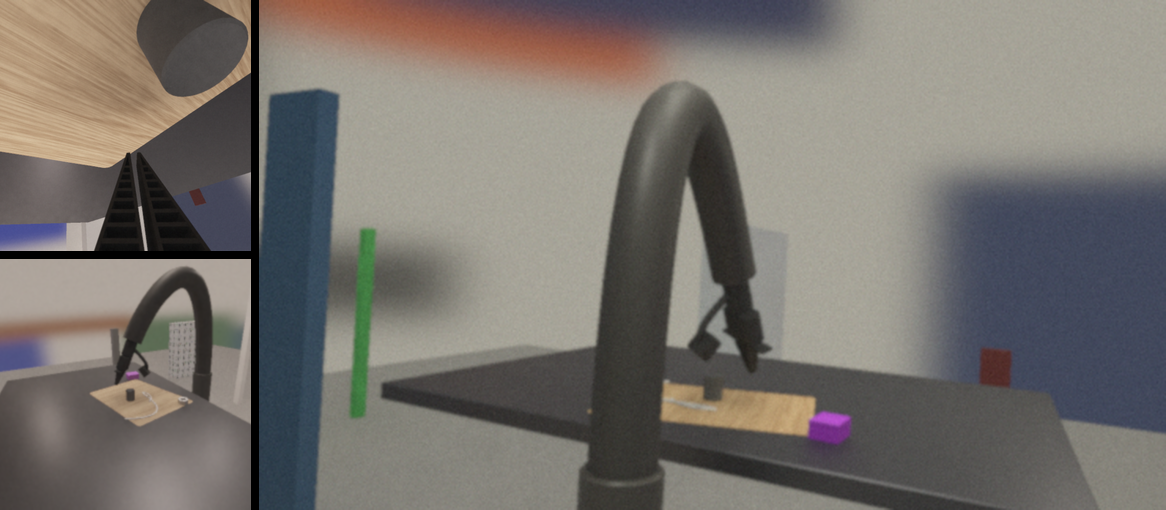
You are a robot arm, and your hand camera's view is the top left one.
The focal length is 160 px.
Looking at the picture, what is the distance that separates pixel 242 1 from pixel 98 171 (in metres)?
0.232

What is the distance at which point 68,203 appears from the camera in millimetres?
354

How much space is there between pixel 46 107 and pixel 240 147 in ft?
1.010

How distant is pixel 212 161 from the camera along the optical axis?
31.4cm

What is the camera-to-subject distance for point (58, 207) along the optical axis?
37.1cm

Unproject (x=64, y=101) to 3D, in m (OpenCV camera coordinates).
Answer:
(-0.049, -0.019, 0.119)

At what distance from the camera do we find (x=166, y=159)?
0.260 meters

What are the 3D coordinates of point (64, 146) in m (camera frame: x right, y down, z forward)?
(-0.068, 0.023, 0.167)

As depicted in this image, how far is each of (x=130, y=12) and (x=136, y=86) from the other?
1.99 inches

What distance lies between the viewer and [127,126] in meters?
0.163

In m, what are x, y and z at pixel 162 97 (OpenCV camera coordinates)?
(0.033, -0.025, 0.141)

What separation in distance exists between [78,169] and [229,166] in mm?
335

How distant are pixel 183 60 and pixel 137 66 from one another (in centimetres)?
5.2

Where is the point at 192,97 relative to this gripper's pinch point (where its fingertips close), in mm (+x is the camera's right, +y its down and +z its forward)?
(56, -50, 40)

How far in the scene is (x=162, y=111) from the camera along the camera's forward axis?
0.157m

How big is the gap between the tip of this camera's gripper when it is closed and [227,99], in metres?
0.121

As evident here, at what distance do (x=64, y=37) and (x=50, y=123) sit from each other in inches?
3.02

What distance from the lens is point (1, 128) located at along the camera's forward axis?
12.5cm

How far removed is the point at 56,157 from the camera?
7.17 inches

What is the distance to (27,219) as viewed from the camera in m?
0.405
